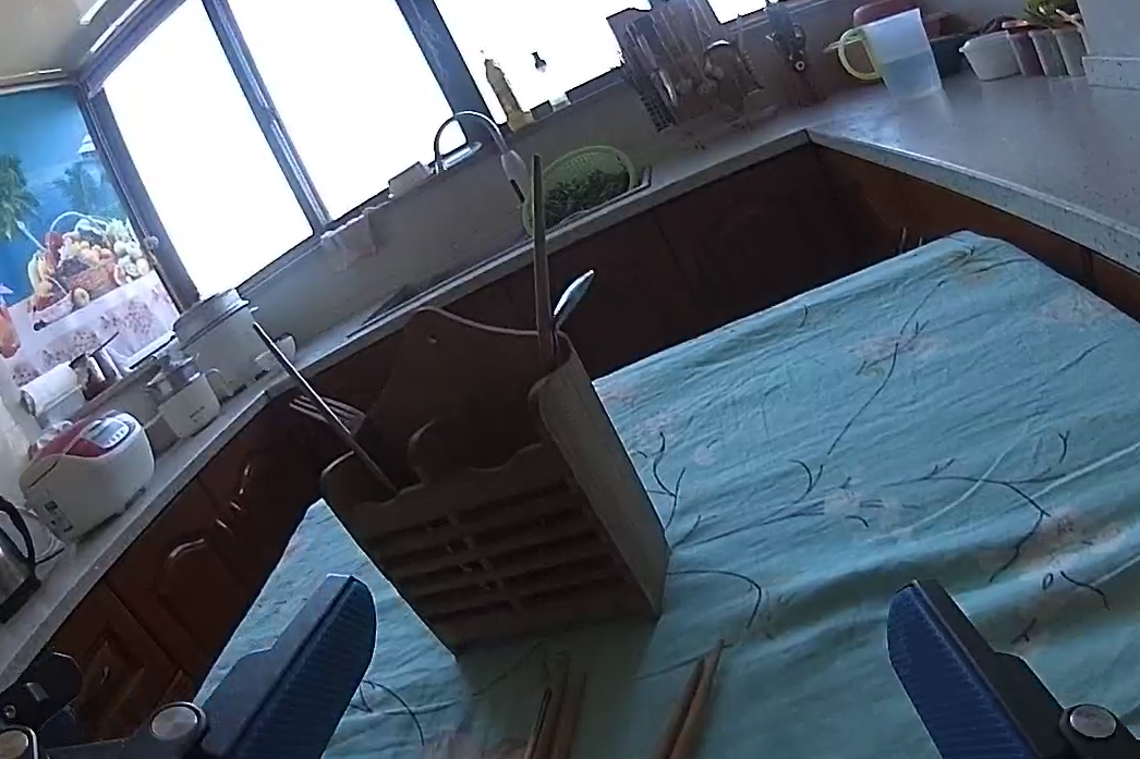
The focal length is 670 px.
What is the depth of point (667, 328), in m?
1.41
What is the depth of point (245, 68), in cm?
195.2
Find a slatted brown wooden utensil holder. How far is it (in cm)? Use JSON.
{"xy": [518, 523], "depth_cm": 31.0}
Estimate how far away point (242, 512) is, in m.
1.27
